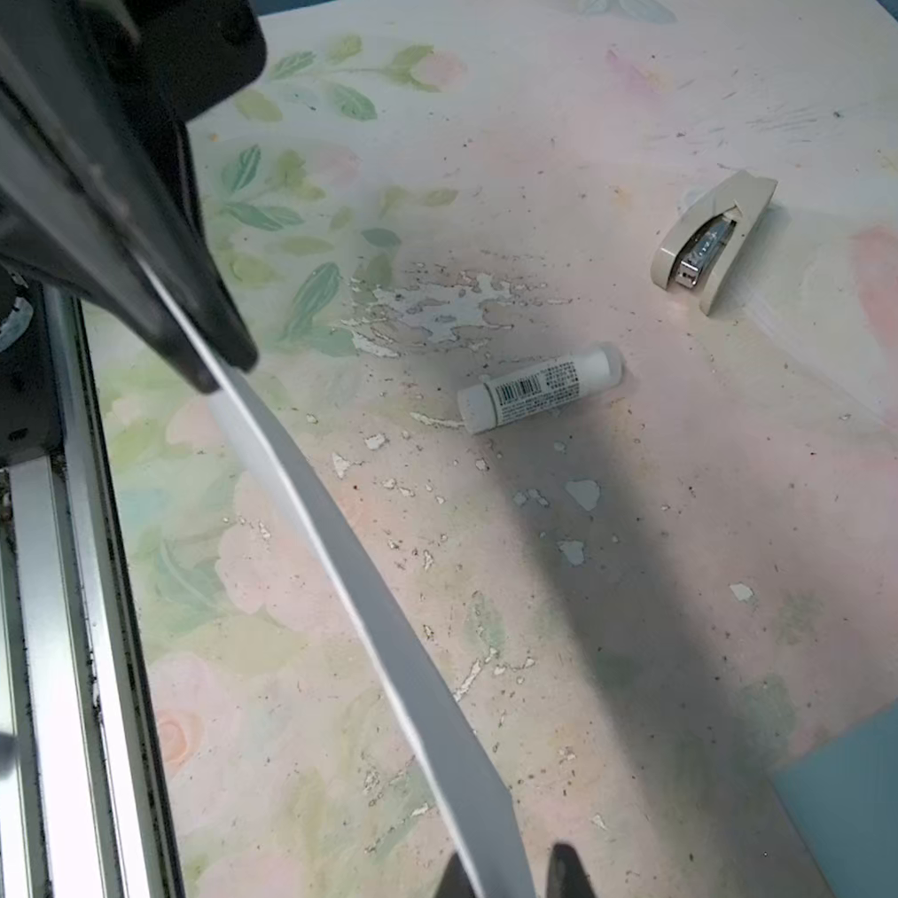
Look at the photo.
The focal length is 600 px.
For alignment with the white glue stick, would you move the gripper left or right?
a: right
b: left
a: right
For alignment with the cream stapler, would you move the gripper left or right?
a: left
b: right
b: right
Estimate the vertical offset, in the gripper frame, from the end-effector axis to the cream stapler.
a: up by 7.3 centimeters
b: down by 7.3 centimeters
a: up by 7.3 centimeters
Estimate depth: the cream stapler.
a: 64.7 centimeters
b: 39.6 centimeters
b: 39.6 centimeters
